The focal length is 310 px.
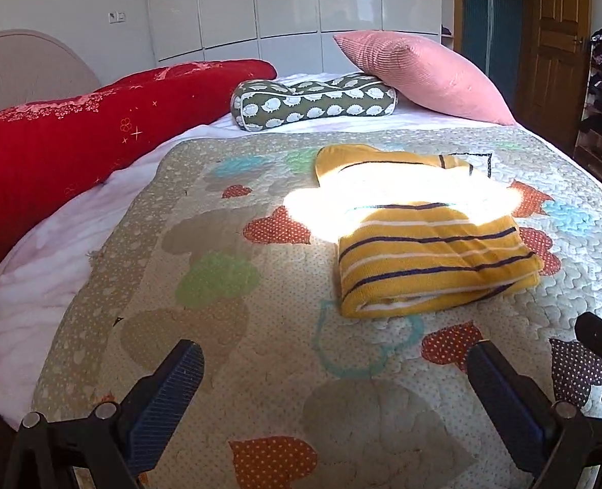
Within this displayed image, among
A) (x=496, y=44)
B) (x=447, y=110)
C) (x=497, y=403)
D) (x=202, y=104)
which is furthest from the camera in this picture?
(x=496, y=44)

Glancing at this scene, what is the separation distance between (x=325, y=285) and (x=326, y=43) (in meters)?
2.113

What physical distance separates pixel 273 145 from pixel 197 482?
1.844 ft

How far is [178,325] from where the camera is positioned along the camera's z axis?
0.904ft

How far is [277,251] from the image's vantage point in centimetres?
35.5

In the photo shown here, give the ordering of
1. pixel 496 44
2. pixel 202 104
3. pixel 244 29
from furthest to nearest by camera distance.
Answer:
1. pixel 496 44
2. pixel 244 29
3. pixel 202 104

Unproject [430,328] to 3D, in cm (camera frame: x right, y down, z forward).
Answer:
(10.8, 7.1, 24.2)

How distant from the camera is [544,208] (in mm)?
355

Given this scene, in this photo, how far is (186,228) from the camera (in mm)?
416

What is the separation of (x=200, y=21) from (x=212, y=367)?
2.398m

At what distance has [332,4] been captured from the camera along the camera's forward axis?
165.4 cm

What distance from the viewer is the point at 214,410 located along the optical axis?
205 mm

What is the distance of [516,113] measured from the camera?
2.435m

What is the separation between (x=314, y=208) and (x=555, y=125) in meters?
2.724

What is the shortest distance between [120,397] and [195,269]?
0.171 meters

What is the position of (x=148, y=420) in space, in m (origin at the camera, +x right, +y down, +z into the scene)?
(-0.044, 0.048, 0.070)

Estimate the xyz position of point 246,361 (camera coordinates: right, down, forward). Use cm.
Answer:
(-4.5, 9.3, 23.7)

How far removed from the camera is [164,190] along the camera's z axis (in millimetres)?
515

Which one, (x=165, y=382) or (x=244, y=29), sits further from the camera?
(x=244, y=29)

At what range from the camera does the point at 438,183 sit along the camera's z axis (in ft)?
1.062

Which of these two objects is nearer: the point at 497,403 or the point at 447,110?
the point at 497,403

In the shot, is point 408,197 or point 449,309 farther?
point 408,197

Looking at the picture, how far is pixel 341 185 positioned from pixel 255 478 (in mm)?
289
